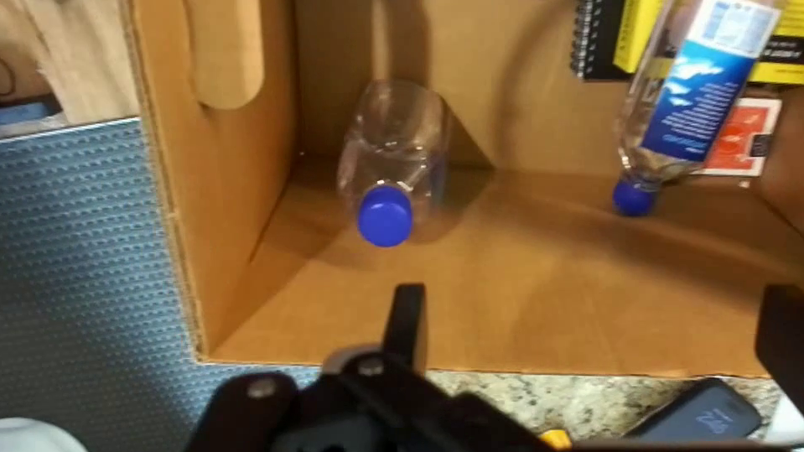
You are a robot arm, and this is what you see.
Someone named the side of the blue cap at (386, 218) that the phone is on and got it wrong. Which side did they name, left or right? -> left
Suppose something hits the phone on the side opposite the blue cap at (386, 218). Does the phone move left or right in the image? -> left
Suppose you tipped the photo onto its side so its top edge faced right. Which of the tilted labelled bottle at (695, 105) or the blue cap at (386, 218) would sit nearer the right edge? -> the tilted labelled bottle
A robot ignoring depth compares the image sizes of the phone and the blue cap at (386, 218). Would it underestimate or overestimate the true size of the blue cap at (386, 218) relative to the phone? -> overestimate
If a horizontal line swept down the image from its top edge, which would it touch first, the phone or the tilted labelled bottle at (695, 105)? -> the tilted labelled bottle
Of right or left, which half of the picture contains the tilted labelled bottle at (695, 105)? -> right
